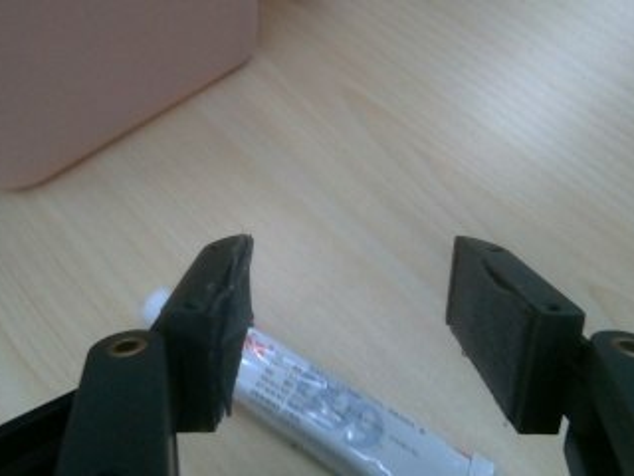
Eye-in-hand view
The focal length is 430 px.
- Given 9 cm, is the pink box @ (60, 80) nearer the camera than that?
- no
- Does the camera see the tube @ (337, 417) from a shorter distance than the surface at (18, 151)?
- yes
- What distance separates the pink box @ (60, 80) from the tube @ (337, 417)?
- about 15.3 cm
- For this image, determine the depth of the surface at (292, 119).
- about 21.3 cm
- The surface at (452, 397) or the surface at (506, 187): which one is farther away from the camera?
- the surface at (506, 187)
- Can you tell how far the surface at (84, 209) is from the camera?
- about 18.1 cm
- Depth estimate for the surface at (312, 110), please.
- about 21.6 cm
